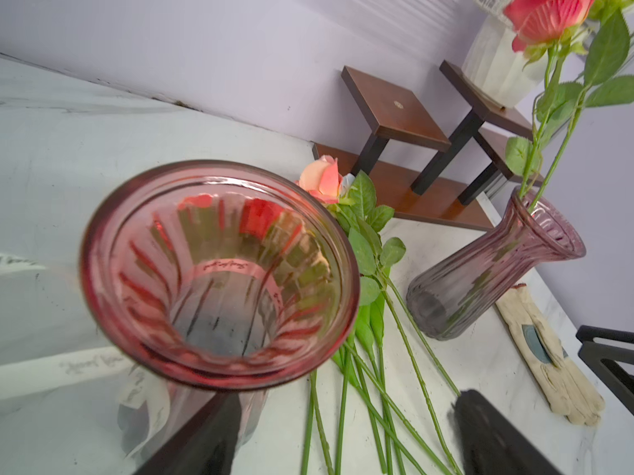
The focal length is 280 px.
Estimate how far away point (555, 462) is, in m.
0.400
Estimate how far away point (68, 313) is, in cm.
24.9
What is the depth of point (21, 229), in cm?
26.8
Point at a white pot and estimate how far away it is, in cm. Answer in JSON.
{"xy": [493, 66], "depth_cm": 41.9}
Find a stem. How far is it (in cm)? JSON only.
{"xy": [415, 367], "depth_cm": 37.7}
